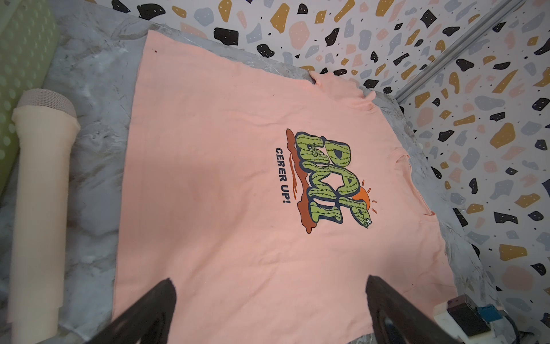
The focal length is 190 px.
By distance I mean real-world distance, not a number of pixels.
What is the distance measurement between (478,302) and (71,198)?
0.77 meters

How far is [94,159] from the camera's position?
9.48 inches

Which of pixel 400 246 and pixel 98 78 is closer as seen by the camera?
pixel 98 78

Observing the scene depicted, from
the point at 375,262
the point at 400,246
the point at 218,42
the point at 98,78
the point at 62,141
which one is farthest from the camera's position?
the point at 218,42

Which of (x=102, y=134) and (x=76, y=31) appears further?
(x=76, y=31)

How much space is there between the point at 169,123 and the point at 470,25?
83.1 cm

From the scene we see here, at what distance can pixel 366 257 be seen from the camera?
0.35m

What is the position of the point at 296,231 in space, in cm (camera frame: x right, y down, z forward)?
(4.1, 7.8, 31.7)

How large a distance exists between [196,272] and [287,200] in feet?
0.55

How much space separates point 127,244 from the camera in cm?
22.0

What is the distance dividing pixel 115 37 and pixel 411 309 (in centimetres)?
48.1

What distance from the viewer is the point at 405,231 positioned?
0.43m

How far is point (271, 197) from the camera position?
0.32 m

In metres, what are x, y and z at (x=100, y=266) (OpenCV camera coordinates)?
(-0.181, 0.085, 0.204)

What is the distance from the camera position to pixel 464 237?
0.53 m

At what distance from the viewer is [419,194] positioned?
0.50 meters

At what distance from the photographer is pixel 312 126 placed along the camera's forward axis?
443 mm
